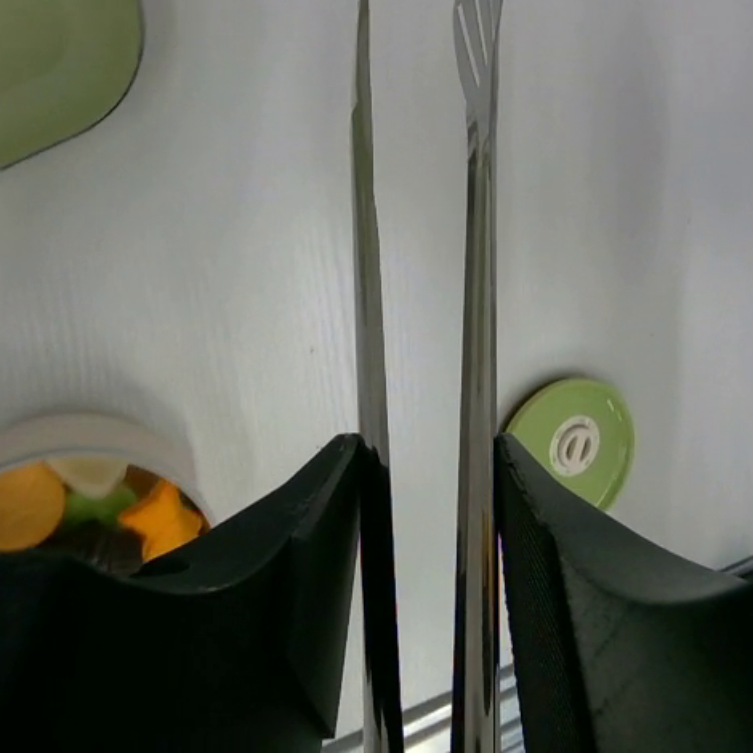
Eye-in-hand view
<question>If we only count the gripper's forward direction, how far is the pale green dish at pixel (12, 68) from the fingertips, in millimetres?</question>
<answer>Approx. 164 mm.</answer>
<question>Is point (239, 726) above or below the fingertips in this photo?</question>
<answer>Below.</answer>
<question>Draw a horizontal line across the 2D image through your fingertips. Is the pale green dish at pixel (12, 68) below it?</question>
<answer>No.</answer>
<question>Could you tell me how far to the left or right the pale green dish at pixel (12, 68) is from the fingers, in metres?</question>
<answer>Left 0.163 m.</answer>
